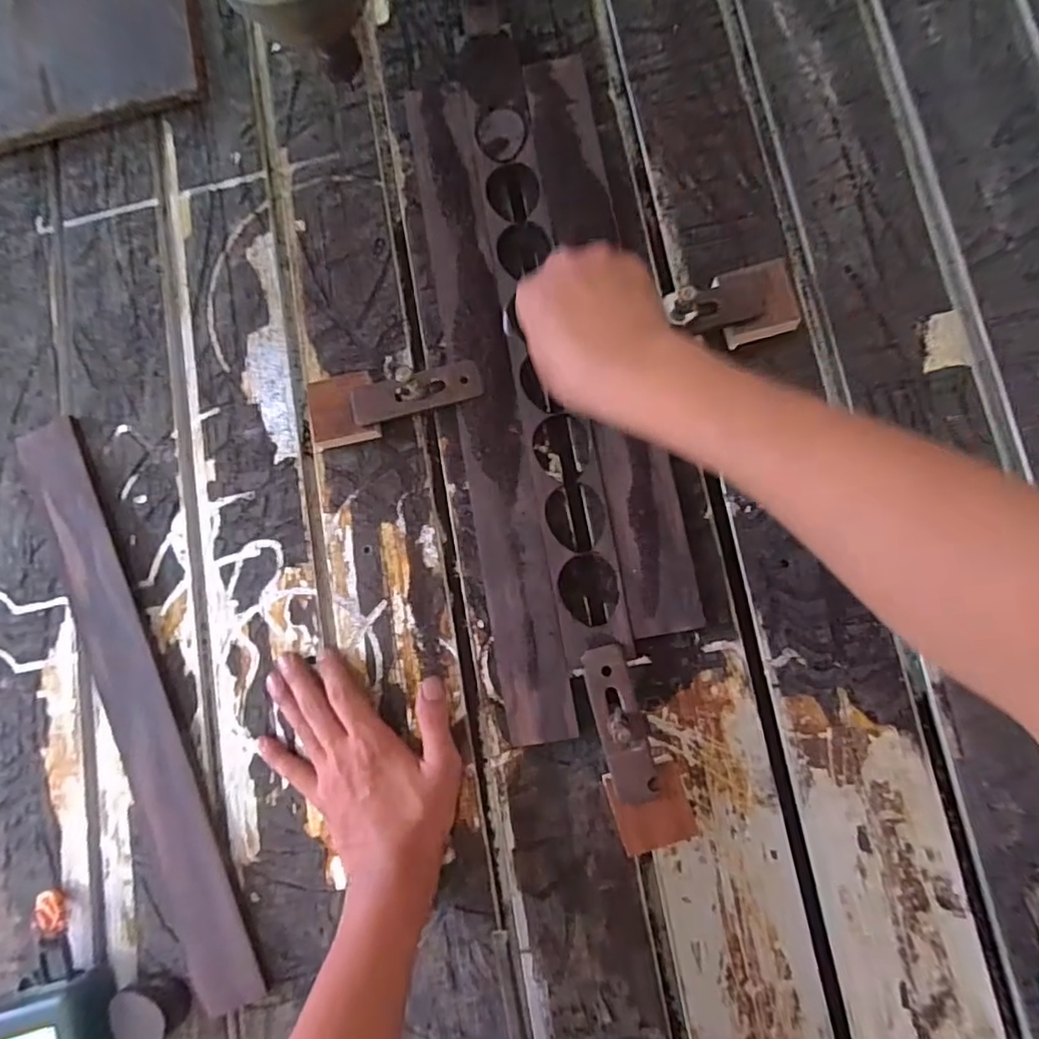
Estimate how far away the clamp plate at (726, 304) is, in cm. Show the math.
Endpoints: (676, 326), (765, 303)
True size ≈ 6.6 cm
Size in pixels = √((765 − 676)² + (326 − 303)²) = 92 px
Focal length ≈ 570 px
Depth = focal length × true size ÷ size in pixels = 570 × 6.6 ÷ 92 = 40.9 cm
